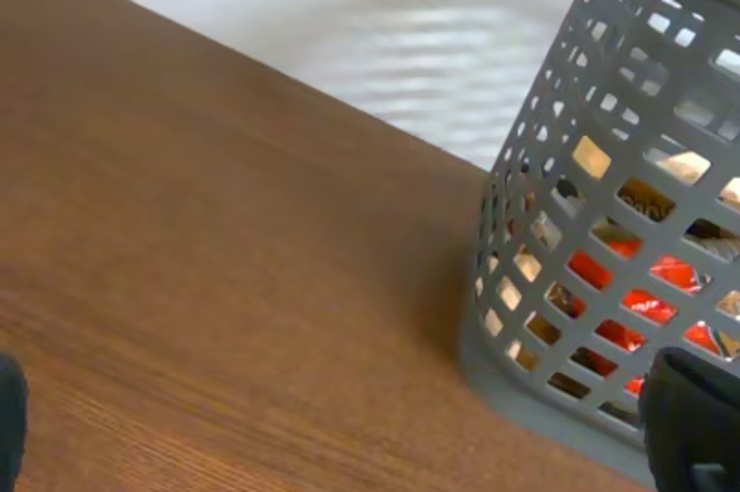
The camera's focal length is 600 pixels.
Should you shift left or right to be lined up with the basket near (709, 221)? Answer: right
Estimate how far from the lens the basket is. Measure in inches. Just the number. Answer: 9.9
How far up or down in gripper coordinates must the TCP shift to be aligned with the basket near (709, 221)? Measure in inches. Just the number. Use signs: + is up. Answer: -2.2
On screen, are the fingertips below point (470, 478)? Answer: no
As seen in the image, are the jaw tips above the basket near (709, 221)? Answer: no
